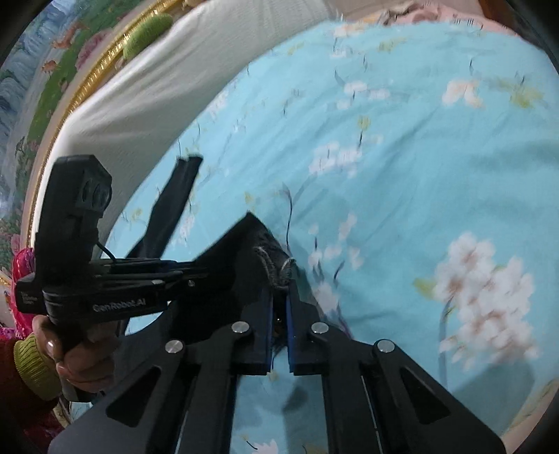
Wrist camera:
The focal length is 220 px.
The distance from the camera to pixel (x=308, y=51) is 12.5 in.
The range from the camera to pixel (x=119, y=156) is 16.6 in.
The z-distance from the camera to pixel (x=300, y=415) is 4.2 in.
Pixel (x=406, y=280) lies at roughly 4.8 in from the camera.
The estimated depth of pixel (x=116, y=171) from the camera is 17.2 in.
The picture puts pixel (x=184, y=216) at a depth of 13.1 in.
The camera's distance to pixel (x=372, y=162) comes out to 6.6 in.
